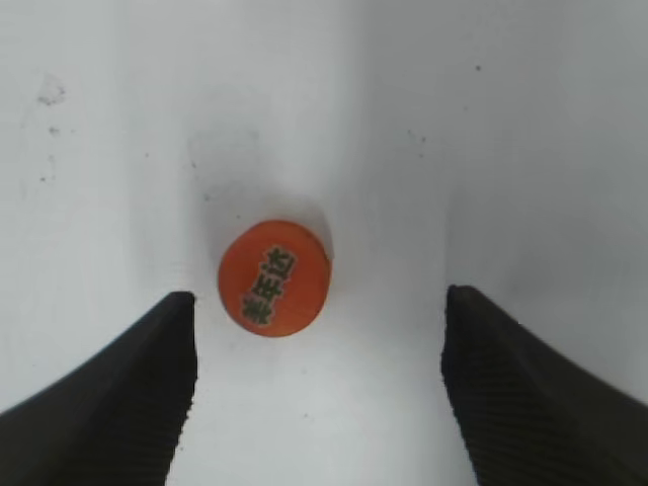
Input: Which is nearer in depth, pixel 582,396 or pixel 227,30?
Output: pixel 582,396
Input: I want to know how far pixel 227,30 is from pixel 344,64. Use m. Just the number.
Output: 0.030
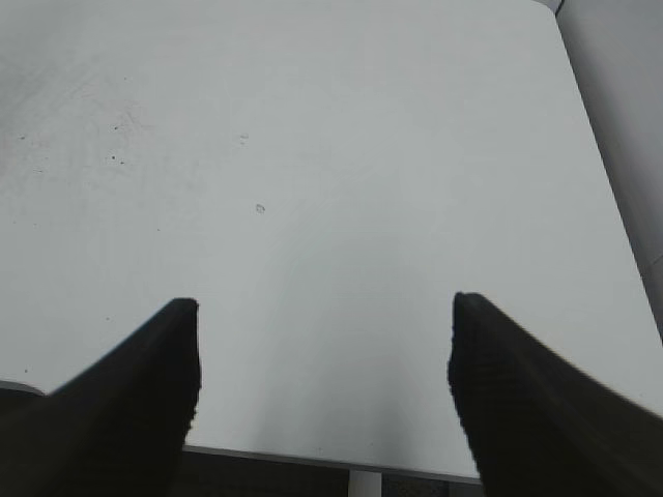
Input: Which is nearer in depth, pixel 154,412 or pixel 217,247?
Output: pixel 154,412
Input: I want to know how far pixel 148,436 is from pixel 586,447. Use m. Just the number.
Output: 0.069
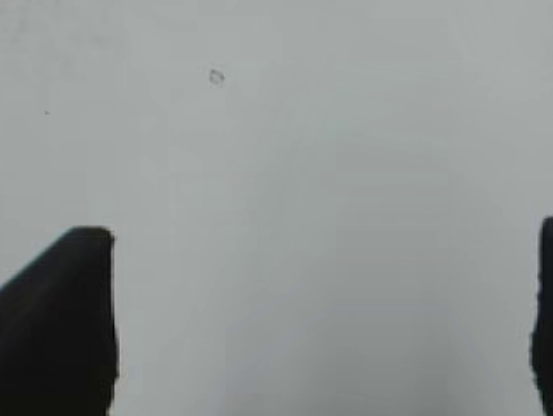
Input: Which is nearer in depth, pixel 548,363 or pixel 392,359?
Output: pixel 548,363
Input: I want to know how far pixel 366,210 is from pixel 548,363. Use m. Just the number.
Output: 0.266
